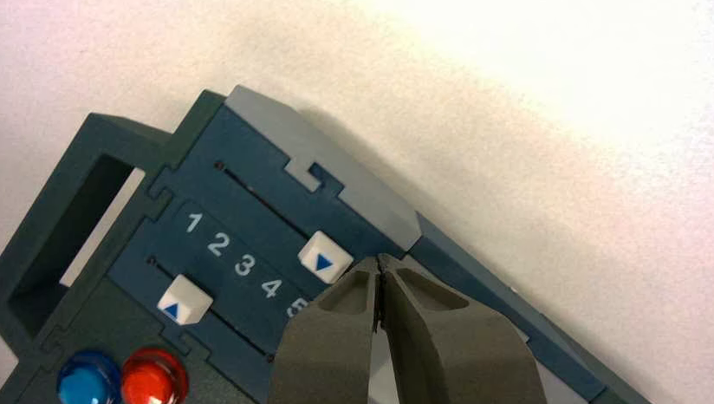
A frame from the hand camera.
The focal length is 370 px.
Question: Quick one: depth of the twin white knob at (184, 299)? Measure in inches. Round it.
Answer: ~6 in.

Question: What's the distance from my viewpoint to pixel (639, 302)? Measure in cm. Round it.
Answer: ~23 cm.

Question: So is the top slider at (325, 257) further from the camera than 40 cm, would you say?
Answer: No.

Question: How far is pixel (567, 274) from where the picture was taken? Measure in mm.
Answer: ~231 mm.

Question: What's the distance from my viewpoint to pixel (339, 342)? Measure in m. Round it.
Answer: ~0.07 m.

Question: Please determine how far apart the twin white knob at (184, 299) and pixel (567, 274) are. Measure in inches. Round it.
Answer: ~9 in.

